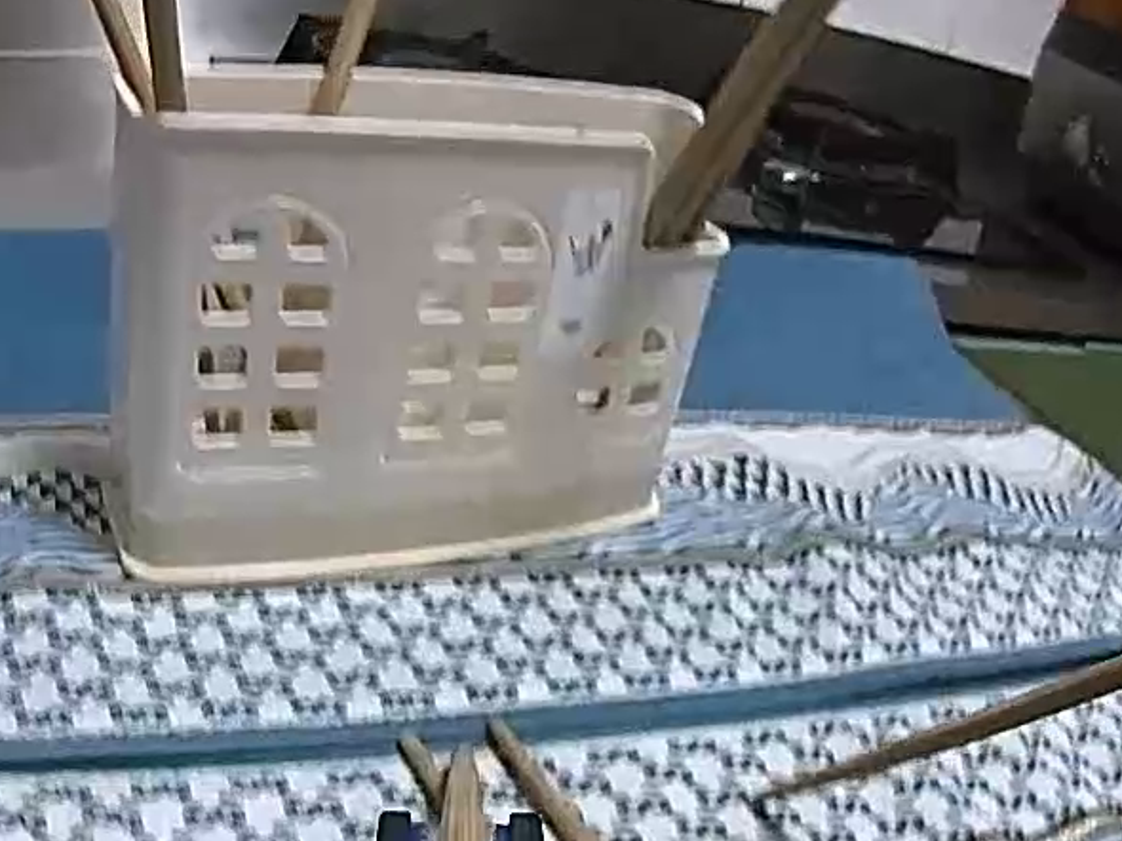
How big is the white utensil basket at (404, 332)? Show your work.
Actual size ≈ 15.8 cm
Edges: (420, 73), (420, 562)
Apparent size = 562 − 73 = 489 px
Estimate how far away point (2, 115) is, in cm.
80.8
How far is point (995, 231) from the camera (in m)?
1.028
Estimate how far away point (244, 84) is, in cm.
32.6
